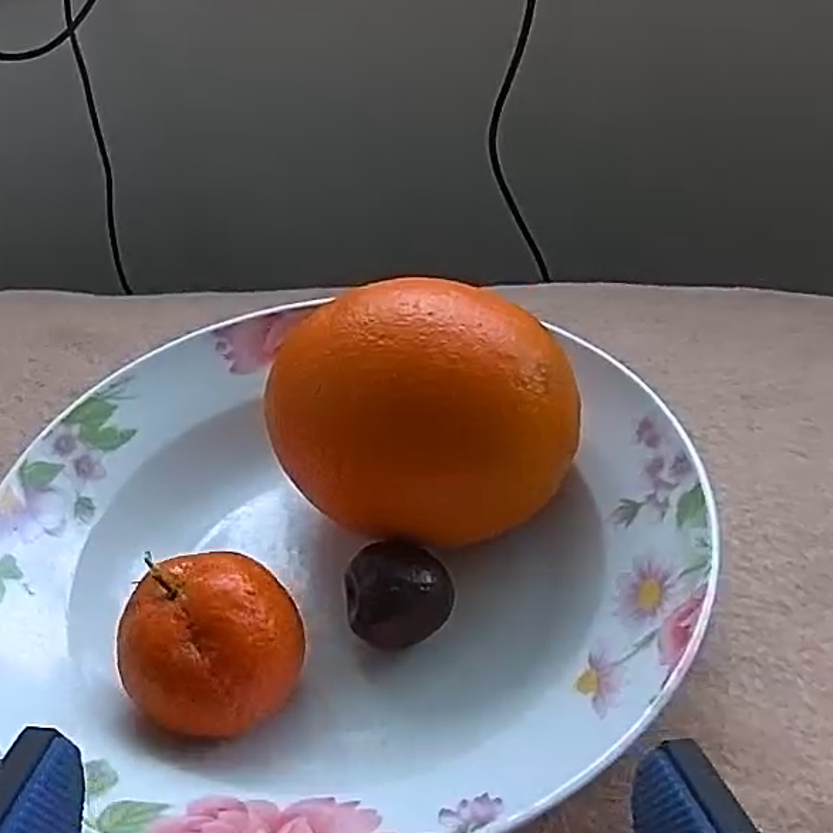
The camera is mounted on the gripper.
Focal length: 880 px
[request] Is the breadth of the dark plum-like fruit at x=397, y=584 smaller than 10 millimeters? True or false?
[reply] False
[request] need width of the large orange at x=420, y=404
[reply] 71 millimeters
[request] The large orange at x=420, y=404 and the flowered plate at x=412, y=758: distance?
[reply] 73 millimeters
